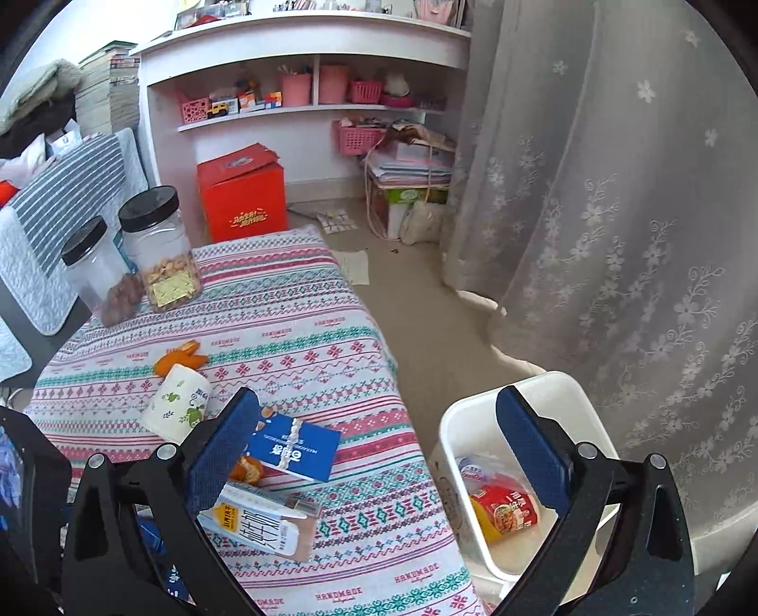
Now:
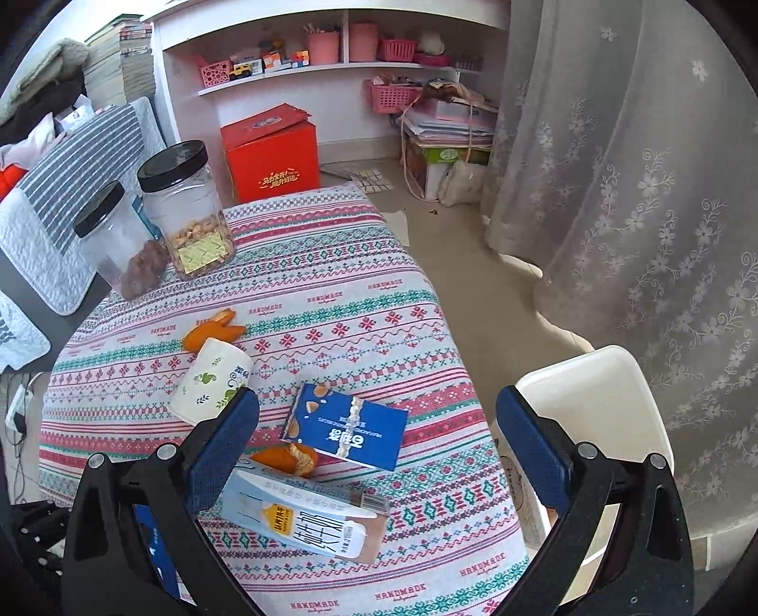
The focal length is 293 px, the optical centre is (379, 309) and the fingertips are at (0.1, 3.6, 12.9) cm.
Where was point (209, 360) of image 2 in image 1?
[174, 382]
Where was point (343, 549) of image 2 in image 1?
[281, 547]
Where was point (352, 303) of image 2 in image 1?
[300, 338]
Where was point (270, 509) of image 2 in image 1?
[219, 508]
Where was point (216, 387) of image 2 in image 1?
[179, 405]
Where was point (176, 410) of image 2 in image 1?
[147, 425]
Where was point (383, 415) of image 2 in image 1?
[318, 434]
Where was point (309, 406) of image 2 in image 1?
[257, 425]
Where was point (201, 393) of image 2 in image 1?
[167, 409]
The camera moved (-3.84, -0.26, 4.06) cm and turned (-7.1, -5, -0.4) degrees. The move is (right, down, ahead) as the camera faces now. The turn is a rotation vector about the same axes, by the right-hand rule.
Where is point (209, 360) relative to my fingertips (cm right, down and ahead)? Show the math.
Match in image 1: (174, 382)
Lens distortion: too large to triangulate
Estimated depth ≈ 22.2 cm
Right of the camera ≈ -14.9 cm
Down from the camera ≈ 4.4 cm
Offset = (right, down, depth) - fingertips = (-14.9, 4.4, 22.2) - (0.1, 3.6, 12.9) = (-15.0, 0.8, 9.3) cm
Between the fingers? no
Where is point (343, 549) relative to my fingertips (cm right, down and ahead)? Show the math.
Match in image 1: (281, 547)
Lens distortion: too large to triangulate
Estimated depth ≈ 15.3 cm
Right of the camera ≈ -2.6 cm
Down from the camera ≈ 16.9 cm
Offset = (right, down, depth) - fingertips = (-2.6, 16.9, 15.3) - (0.1, 3.6, 12.9) = (-2.7, 13.3, 2.4) cm
Between the fingers? no
